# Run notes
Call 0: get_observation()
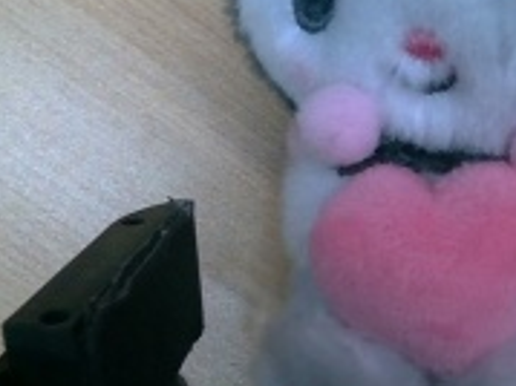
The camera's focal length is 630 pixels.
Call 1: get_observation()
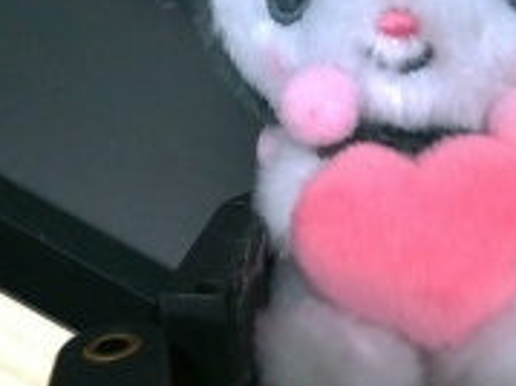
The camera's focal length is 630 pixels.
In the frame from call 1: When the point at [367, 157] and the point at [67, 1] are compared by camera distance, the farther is the point at [67, 1].
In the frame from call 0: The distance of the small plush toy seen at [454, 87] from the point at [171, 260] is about 4.4 centimeters.
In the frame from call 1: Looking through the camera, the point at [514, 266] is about 5.7 centimeters away.
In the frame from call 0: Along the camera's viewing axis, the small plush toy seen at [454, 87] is 7.2 centimeters out.
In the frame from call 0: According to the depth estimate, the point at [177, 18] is 12.5 centimeters from the camera.
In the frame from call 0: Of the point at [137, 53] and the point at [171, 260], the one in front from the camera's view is the point at [171, 260].
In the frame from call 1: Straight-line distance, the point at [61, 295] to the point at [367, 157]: 7.5 centimeters.
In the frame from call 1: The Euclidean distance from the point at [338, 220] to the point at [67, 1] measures 10.4 centimeters.
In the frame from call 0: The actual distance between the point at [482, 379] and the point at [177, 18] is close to 8.8 centimeters.
